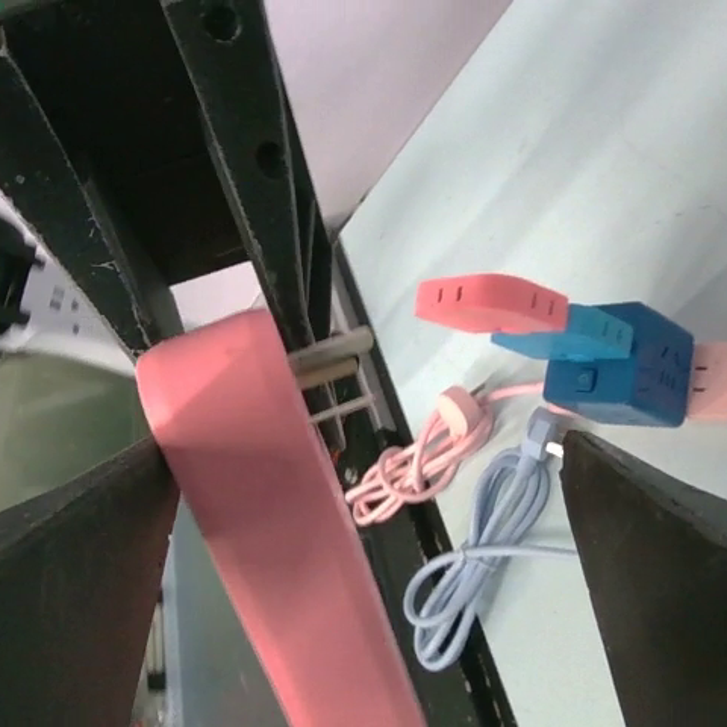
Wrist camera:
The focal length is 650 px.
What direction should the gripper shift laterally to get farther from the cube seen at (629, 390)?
left
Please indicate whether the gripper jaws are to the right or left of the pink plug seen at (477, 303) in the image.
left
